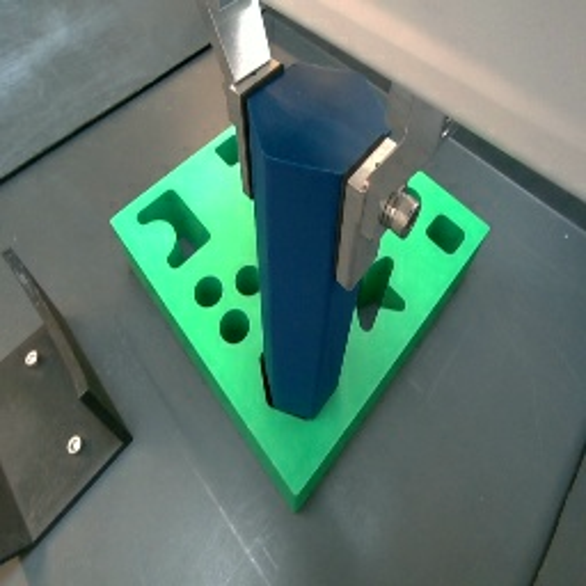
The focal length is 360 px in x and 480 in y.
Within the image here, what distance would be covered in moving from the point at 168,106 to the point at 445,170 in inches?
13.30

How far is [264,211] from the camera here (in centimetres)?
12.7

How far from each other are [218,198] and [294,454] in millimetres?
177

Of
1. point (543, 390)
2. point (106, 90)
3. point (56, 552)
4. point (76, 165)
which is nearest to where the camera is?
point (56, 552)

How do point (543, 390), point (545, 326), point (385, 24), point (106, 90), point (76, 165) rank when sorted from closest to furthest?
point (385, 24)
point (543, 390)
point (545, 326)
point (76, 165)
point (106, 90)

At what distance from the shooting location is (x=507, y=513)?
0.822ft

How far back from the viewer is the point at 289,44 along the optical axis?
0.503 meters

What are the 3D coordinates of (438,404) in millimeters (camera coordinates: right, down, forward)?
(122, 67, 285)

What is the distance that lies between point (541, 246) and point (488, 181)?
74mm

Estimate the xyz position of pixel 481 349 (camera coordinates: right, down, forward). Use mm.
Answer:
(168, 36, 304)

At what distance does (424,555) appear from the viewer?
0.240 metres

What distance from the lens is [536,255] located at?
34.6 centimetres

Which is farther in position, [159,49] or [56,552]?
[159,49]

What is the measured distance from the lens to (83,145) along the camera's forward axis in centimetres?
41.8

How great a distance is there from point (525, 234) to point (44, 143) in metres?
0.530

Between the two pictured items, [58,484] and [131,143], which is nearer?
[58,484]

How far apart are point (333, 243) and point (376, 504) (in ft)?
0.610

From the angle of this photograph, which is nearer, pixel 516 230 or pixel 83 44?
pixel 516 230

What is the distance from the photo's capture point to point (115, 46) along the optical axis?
0.438 metres

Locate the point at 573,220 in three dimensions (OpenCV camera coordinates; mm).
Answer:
(293, -55, 361)

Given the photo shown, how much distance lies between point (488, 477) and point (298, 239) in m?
0.229

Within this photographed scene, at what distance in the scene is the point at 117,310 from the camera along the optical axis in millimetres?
322

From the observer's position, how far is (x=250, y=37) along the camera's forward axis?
5.02 inches
